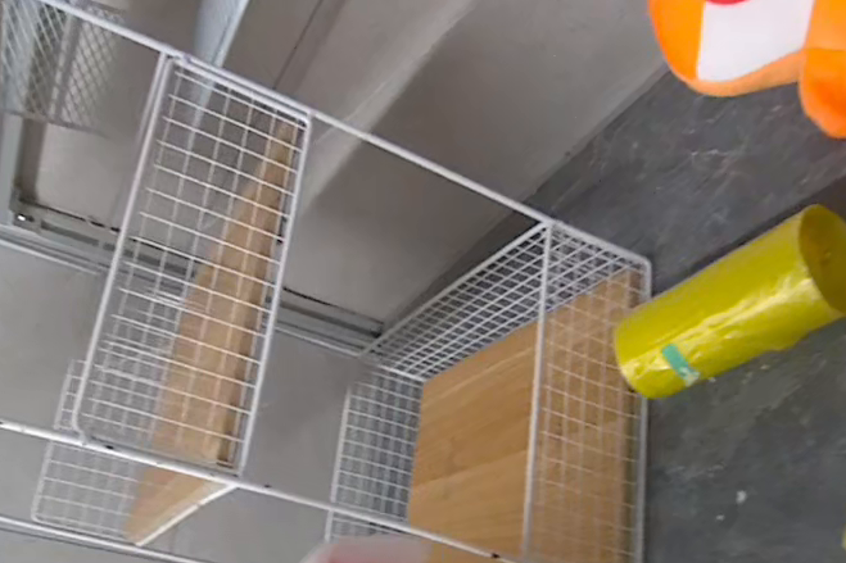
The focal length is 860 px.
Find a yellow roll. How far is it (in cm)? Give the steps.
Position in the image: (788, 281)
Endpoints: (715, 262), (763, 352)
Size in pixels = sqrt((763 - 715)^2 + (352 - 262)^2) = 102 px
Real size ≈ 4.8 cm
Depth = focal length * real size / size in pixels = 860 * 4.8 / 102 = 40.5 cm
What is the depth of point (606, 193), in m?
0.62
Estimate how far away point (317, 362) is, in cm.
98.8
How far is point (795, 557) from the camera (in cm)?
40.8
